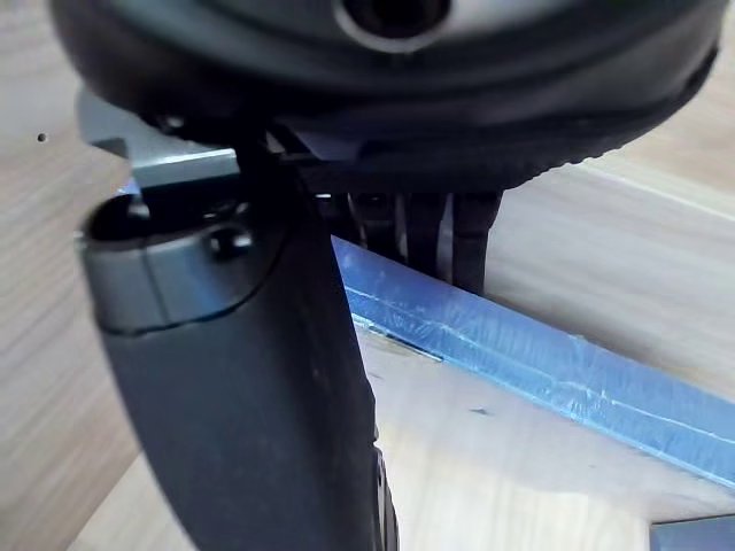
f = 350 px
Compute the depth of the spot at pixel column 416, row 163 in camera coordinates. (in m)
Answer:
0.067 meters
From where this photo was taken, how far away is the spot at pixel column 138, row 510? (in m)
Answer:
0.341 meters
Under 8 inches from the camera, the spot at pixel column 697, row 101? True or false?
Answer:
true
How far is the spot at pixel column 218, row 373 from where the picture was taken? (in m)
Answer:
0.051 meters
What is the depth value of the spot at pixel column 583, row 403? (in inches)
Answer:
4.7 inches
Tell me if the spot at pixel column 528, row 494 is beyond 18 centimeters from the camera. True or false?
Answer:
true
